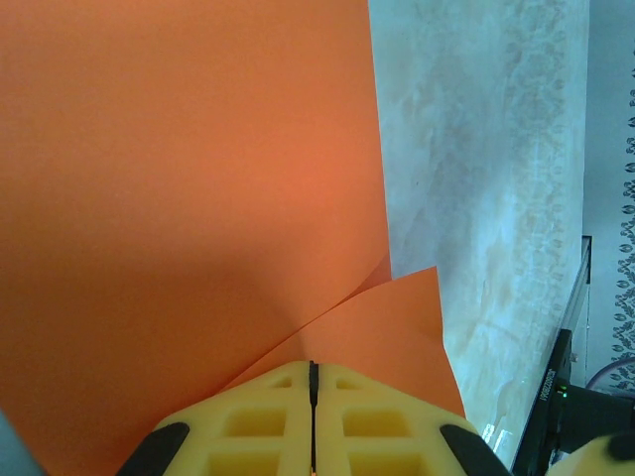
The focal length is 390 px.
[request] How far apart sideways are the gripper tips and the orange sheet seen at (192, 212), and in what direction? Give it in cm.
[reply] 2 cm left
[request] Compute the up-down displacement of the orange sheet seen at (192, 212) from the gripper's pointing axis in the gripper's frame. Give it in cm.
[reply] 4 cm up
